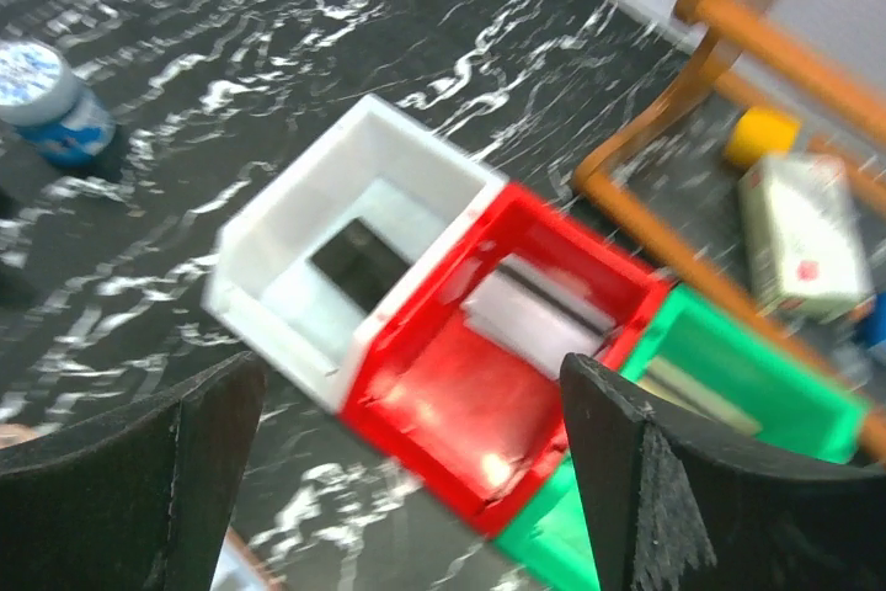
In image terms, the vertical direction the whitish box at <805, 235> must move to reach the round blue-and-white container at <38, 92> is up.
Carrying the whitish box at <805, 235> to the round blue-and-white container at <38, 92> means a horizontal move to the left in the frame.
